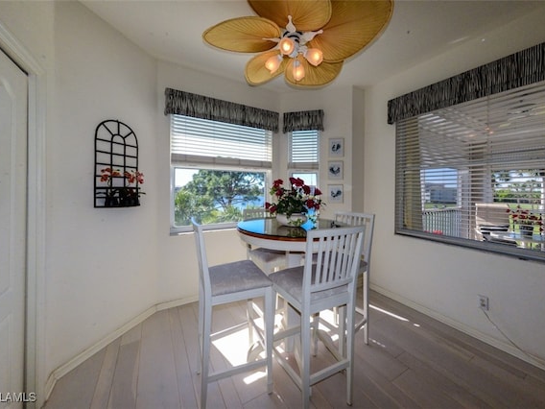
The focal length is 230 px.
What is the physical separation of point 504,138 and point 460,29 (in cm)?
98

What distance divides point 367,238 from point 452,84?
1.61 m

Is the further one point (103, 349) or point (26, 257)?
point (103, 349)

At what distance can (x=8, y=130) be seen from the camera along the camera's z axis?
1.17 meters

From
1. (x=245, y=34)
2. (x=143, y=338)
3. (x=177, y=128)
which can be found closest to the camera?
(x=245, y=34)

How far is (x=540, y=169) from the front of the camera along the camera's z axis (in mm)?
1700

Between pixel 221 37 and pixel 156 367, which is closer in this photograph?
pixel 221 37

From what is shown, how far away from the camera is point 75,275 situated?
5.72ft

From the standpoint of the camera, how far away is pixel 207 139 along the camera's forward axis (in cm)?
276

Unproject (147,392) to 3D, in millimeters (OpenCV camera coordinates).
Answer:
(-782, 1177, 1483)

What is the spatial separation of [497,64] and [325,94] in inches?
65.9

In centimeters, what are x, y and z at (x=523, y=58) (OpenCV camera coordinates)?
(186, -108, 168)

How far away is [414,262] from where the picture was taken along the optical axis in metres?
2.54

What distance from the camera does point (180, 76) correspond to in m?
2.57

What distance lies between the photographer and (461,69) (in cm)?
212

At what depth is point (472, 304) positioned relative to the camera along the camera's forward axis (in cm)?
204

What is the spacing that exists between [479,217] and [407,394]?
1.58 m

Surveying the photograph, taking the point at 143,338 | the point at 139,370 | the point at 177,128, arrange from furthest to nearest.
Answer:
the point at 177,128
the point at 143,338
the point at 139,370

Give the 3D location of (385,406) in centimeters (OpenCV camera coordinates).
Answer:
(67, 120, 137)

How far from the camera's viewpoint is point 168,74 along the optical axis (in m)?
2.51

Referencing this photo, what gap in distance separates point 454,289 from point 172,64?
3.63 metres

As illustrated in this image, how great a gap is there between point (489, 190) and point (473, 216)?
0.85ft
